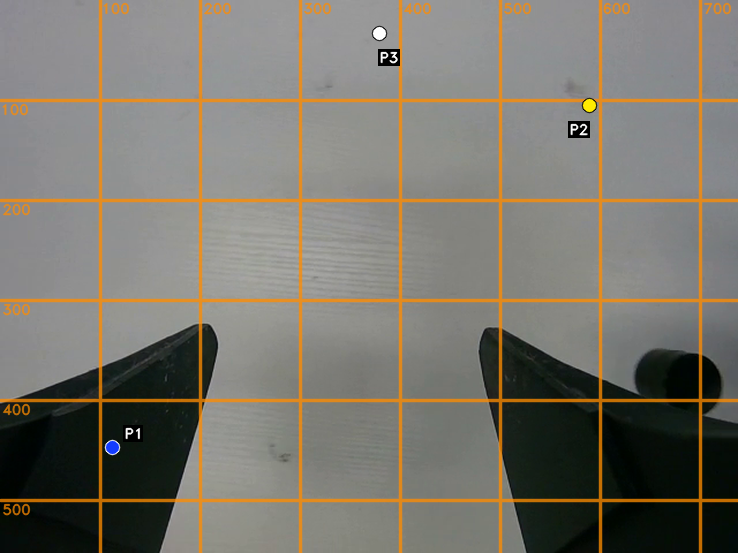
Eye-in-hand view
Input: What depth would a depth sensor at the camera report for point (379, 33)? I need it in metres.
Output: 0.341 meters
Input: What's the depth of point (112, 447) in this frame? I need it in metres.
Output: 0.090 meters
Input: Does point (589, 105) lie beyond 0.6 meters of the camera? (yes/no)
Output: No
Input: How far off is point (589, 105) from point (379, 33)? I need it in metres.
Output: 0.173 meters
